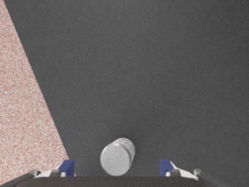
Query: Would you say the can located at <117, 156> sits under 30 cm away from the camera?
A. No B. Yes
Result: A.
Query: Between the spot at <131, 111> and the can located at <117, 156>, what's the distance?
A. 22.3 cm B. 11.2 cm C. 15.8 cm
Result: C.
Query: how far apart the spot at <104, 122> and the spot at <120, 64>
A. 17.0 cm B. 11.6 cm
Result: A.
